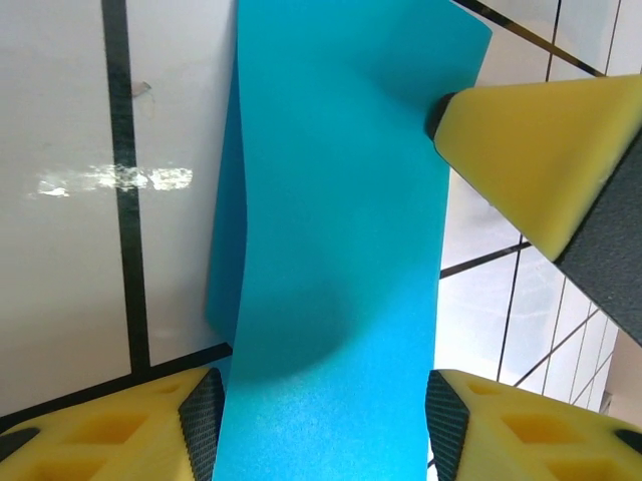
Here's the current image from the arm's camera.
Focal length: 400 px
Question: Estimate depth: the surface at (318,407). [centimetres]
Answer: Its depth is about 11.9cm.

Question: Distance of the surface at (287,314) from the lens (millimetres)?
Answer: 104mm or so.

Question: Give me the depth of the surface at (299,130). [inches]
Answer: That's 3.8in.

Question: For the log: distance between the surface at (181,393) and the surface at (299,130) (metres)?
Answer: Straight line: 0.064m.

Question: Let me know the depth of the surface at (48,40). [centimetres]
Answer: Looks like 6.2cm.

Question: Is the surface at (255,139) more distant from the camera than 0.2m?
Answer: no

